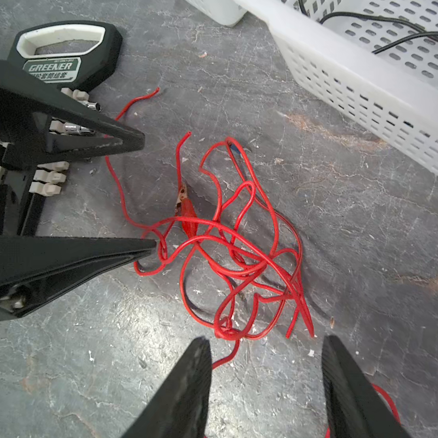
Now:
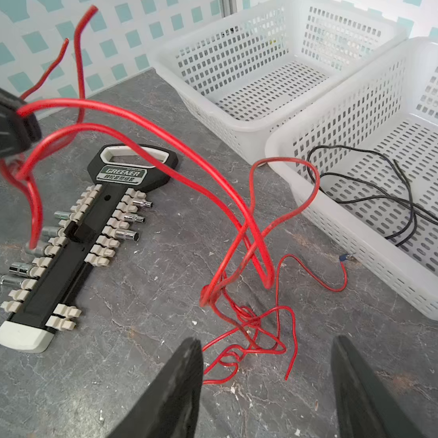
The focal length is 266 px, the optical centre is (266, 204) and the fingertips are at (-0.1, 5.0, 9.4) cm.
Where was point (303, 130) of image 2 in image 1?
out of view
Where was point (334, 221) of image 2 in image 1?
[348, 80]
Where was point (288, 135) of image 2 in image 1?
out of view
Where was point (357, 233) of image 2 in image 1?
[388, 87]
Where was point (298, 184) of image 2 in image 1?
[285, 20]
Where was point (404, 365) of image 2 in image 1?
out of view
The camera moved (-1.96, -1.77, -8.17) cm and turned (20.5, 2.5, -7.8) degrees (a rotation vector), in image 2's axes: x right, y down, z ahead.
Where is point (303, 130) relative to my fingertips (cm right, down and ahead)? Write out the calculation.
Same point in image 1: out of view, so can't triangulate
Depth ≈ 30.4 cm
Right of the camera ≈ 4.2 cm
Down from the camera ≈ -7.9 cm
Offset = (right, down, depth) - fingertips = (4.2, -7.9, 30.4) - (-0.1, 5.0, 9.4) = (4.3, -12.9, 21.0) cm
Between the fingers? no
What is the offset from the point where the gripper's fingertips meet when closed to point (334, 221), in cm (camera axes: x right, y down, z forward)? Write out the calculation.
Same point in image 1: (348, 80)
Lens distortion: small, but non-square pixels can throw off triangulation
Depth ≈ 22.3 cm
Right of the camera = (x - centre x) × depth / focal length = (334 - 266) × 22.3 / 266 = 5.7 cm
Down from the camera = (y - centre y) × depth / focal length = (221 - 204) × 22.3 / 266 = 1.4 cm
Offset = (right, down, depth) - fingertips = (5.7, 1.4, 22.3) - (-0.1, 5.0, 9.4) = (5.8, -3.6, 12.9) cm
Between the fingers? no
